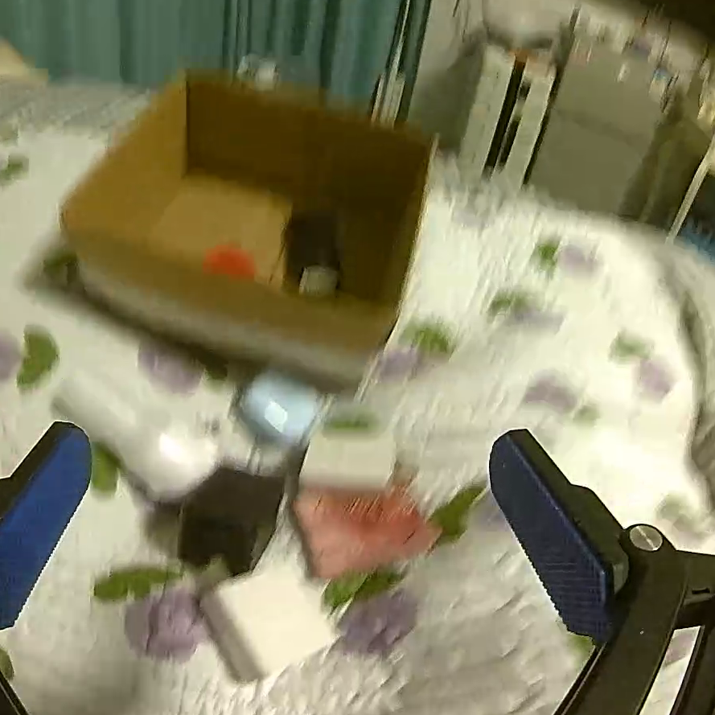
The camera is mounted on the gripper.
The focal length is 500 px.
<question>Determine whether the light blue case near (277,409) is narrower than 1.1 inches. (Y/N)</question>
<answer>N</answer>
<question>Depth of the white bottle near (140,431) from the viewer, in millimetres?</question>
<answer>263 millimetres</answer>
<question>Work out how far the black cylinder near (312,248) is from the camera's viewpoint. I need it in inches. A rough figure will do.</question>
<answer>16 inches</answer>
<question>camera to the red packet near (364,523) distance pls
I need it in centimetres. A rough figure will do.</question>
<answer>26 centimetres</answer>
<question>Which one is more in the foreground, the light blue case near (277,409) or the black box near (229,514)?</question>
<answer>The black box</answer>
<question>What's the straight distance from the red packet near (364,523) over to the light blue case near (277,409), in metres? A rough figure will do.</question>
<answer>0.09 metres</answer>
